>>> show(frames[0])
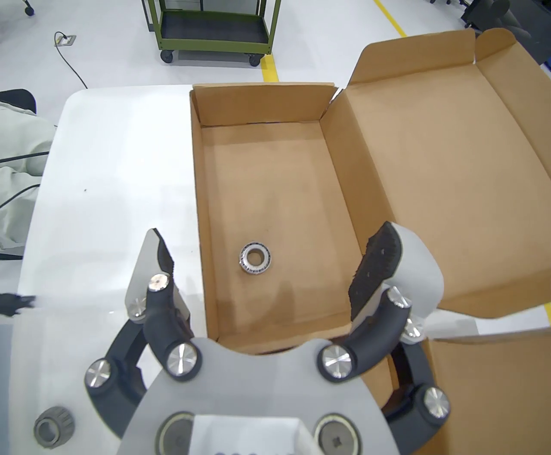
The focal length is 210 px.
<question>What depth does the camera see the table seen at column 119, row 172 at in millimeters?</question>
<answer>It's roughly 284 millimeters from the lens.</answer>
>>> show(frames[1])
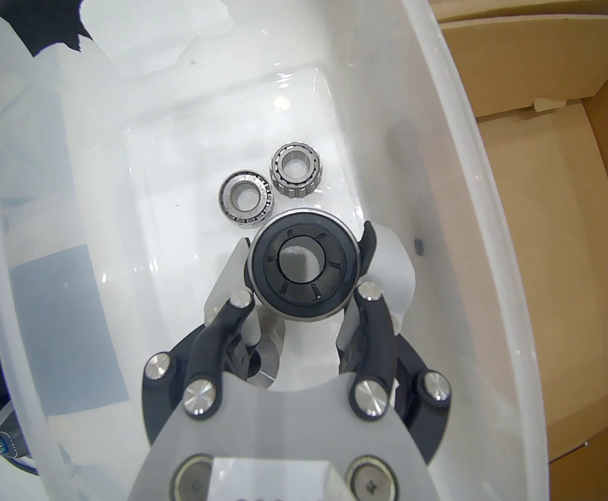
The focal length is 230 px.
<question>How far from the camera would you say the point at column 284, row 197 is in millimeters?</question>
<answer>170 millimeters from the camera.</answer>
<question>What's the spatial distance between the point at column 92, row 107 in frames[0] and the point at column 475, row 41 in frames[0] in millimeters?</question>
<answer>About 581 millimeters, straight-line.</answer>
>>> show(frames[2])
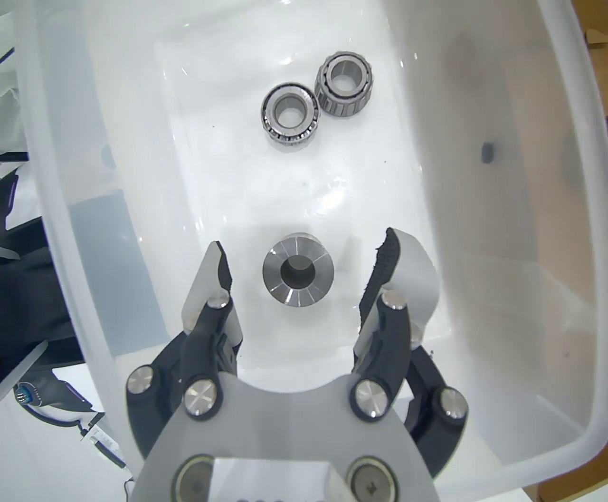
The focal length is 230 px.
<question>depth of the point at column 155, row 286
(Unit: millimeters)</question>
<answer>I'd say 176 millimeters.</answer>
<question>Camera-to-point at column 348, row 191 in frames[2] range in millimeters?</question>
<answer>Looks like 159 millimeters.</answer>
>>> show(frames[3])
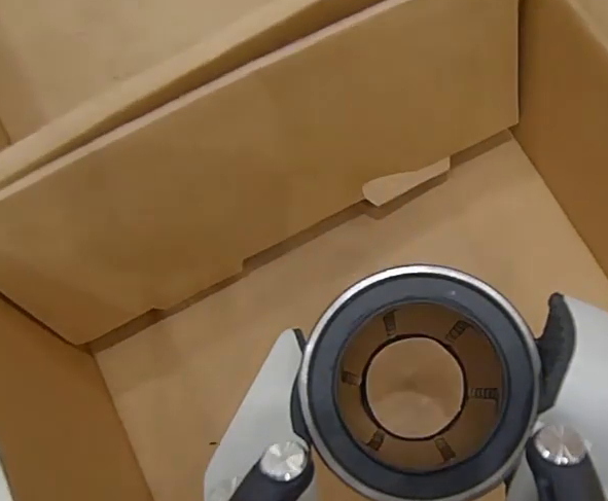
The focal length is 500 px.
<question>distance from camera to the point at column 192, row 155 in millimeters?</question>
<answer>Maybe 172 millimeters.</answer>
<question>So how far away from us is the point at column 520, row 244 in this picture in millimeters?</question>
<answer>Roughly 188 millimeters from the viewpoint.</answer>
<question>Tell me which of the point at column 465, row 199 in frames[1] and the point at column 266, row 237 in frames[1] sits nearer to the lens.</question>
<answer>The closer one is the point at column 465, row 199 in frames[1].</answer>
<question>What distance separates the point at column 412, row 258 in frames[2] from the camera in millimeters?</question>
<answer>Estimated at 90 millimeters.</answer>
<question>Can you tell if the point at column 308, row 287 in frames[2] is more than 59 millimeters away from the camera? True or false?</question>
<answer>true</answer>
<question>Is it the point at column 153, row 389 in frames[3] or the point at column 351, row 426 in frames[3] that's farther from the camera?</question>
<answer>The point at column 153, row 389 in frames[3] is farther.</answer>
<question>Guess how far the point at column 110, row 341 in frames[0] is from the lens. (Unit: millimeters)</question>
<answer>Approximately 215 millimeters.</answer>
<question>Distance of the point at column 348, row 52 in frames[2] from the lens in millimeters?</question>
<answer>Estimated at 136 millimeters.</answer>
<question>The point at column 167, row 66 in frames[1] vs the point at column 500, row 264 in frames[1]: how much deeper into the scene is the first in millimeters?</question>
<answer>My estimate is 107 millimeters.</answer>
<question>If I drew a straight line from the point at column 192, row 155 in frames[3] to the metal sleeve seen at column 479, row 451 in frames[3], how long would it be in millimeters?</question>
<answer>It comes to 127 millimeters.</answer>
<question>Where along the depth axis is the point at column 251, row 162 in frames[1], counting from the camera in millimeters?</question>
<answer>That's 172 millimeters.</answer>
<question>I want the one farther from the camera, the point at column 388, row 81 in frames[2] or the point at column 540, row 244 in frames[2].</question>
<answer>The point at column 388, row 81 in frames[2], I'd say.</answer>
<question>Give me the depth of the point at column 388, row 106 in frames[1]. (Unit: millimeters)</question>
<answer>Its depth is about 109 millimeters.</answer>
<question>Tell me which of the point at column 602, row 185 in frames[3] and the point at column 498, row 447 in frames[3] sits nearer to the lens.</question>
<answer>Pretty sure it's the point at column 498, row 447 in frames[3].</answer>
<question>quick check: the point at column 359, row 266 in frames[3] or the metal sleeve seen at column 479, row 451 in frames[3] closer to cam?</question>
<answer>That would be the metal sleeve seen at column 479, row 451 in frames[3].</answer>
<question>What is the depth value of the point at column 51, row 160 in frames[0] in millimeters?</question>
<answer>Roughly 279 millimeters from the viewpoint.</answer>
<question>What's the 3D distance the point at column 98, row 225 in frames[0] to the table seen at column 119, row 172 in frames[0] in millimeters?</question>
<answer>About 80 millimeters.</answer>
